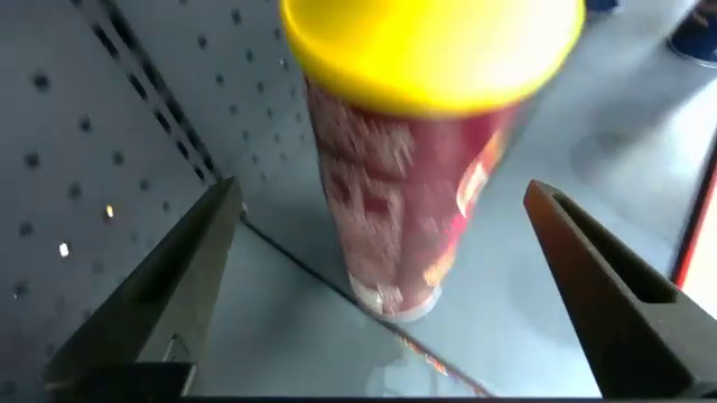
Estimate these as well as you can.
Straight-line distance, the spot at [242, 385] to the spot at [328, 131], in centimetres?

about 19.3 cm

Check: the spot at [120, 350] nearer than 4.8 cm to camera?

no

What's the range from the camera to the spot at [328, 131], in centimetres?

about 11.4 cm

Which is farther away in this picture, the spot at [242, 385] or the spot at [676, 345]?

the spot at [242, 385]

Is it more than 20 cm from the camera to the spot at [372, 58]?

no

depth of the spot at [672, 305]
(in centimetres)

about 7.8 cm

